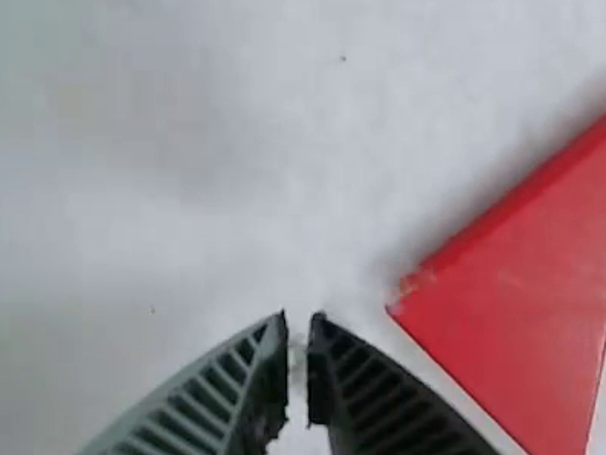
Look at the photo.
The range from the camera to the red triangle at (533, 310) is 0.151 metres.
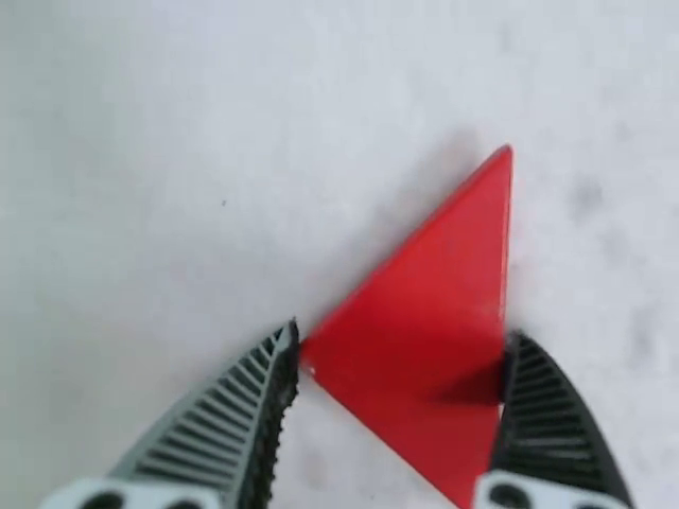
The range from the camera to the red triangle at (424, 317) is 0.112 metres.
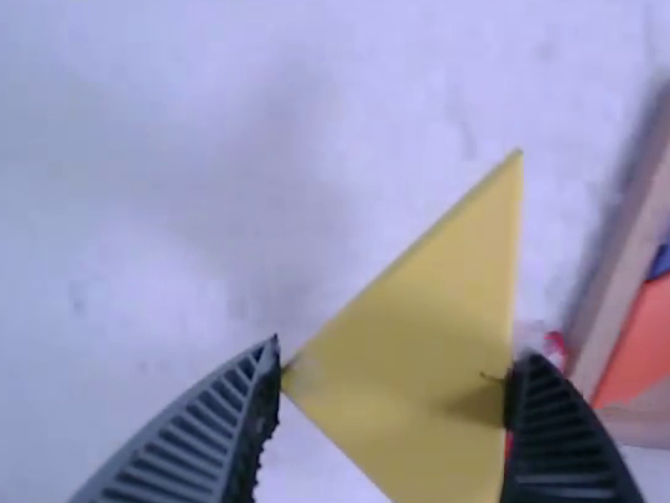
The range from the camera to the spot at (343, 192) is 0.167 metres.
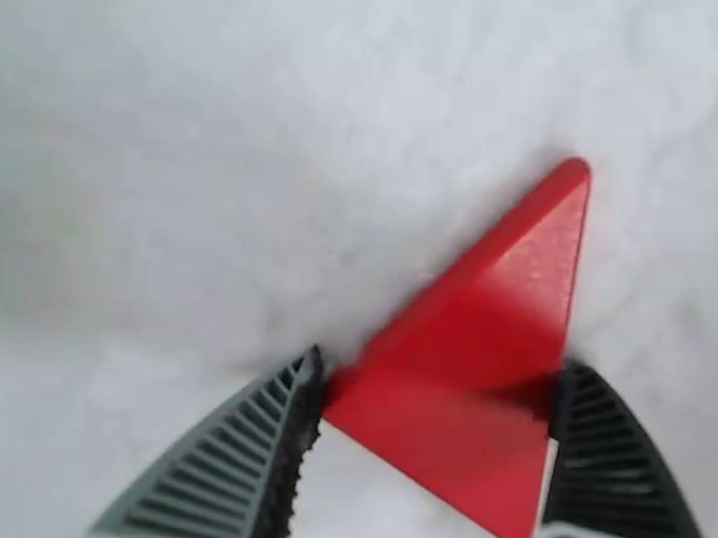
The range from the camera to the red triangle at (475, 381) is 0.112 metres.
